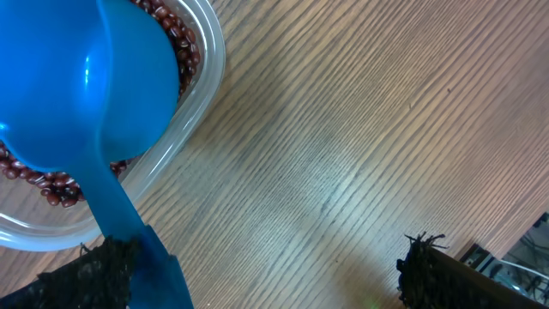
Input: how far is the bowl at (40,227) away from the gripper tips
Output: 0.133 meters
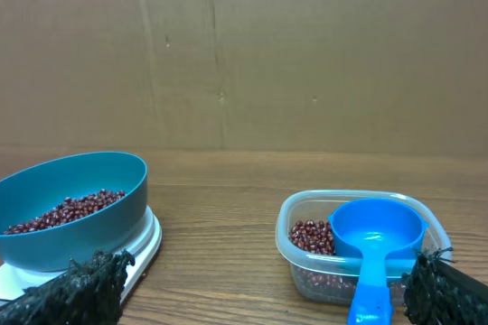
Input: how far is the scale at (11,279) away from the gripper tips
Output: 0.348 meters
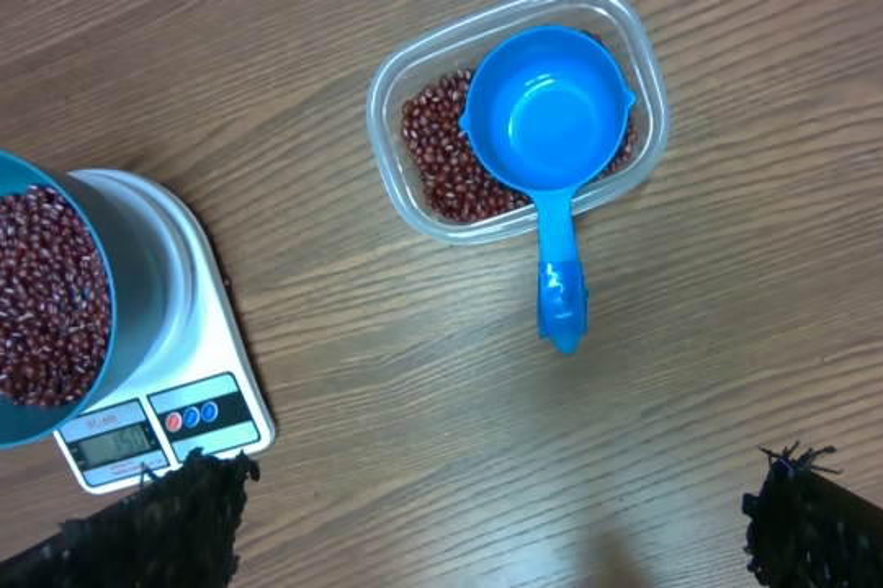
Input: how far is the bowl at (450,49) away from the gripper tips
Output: 0.264 meters
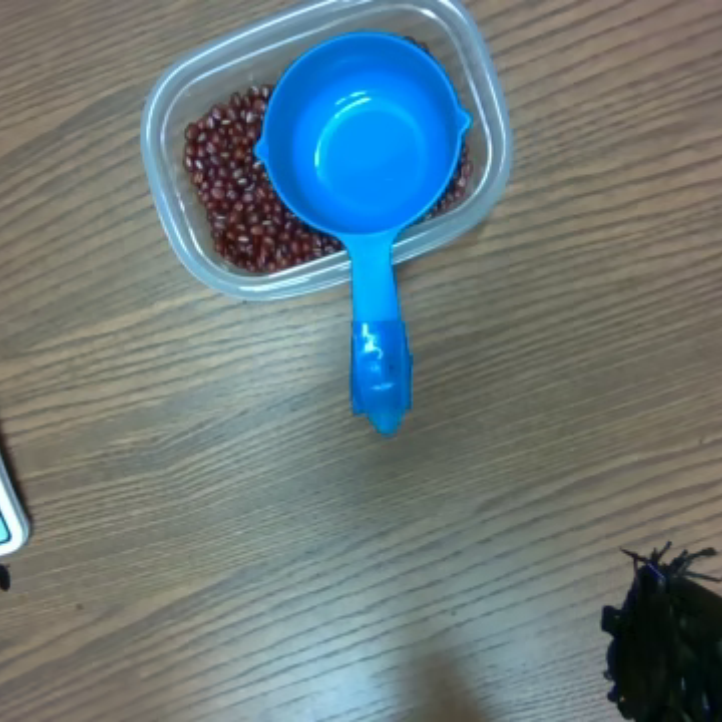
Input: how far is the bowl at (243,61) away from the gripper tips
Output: 0.264 meters
